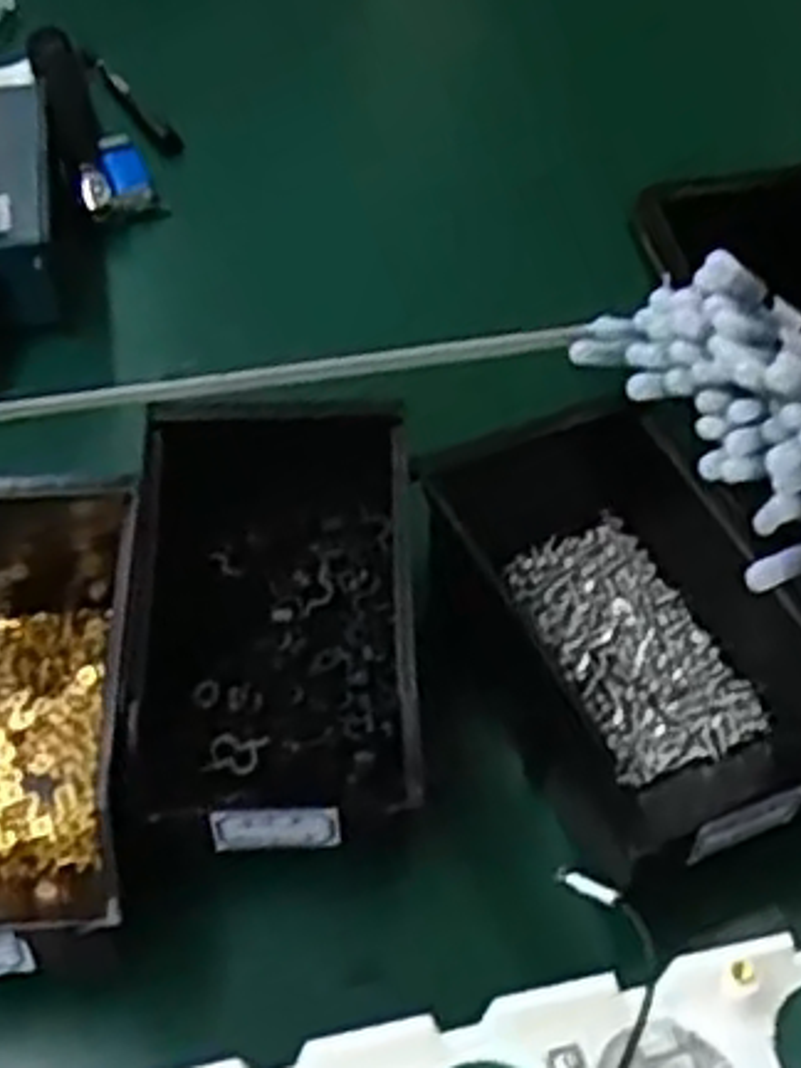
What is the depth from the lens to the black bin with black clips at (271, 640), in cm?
52.6
